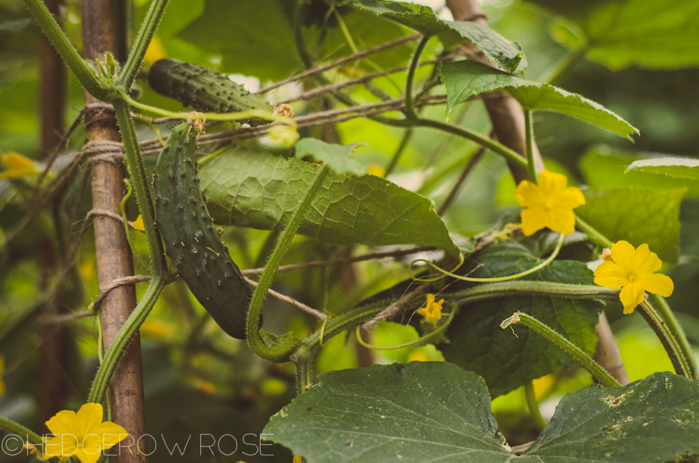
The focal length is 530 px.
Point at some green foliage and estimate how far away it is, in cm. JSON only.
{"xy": [332, 206], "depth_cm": 30.7}
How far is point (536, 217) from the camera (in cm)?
34.5
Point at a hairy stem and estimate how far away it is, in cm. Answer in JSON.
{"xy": [269, 275], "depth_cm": 27.2}
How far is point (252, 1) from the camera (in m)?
0.451
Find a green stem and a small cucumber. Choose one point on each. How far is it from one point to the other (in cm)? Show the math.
Green stem: pixel (153, 250), depth ≈ 29.3 cm
Small cucumber: pixel (196, 235), depth ≈ 28.1 cm
Offset in the image plane ≈ 2.8 cm
Depth offset = 29.3 - 28.1 = 1.2 cm
Total distance = √(offset in the image plane² + depth offset²) = √(2.8² + 1.2²) = 3.0 cm
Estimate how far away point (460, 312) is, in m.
0.350
